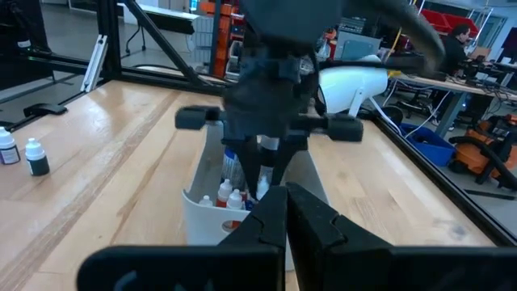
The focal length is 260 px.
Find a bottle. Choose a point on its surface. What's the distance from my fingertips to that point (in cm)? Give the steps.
Where the fingertips would meet: pixel (285, 191), depth ~ 10.9 cm
Bottle: pixel (10, 153), depth ~ 33.5 cm
Ahead = object depth - fingertip depth = 33.5 - 10.9 = 22.6 cm
Right of the fingertips ~ -33.2 cm
Down from the fingertips ~ -0.9 cm
Straight-line distance = sqrt(ahead**2 + right**2 + down**2) = sqrt(22.6**2 + (-33.2)**2 + (-0.9)**2) = 40.2 cm
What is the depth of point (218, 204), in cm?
31.0
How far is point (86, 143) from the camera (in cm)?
41.1
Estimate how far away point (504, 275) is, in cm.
3.6
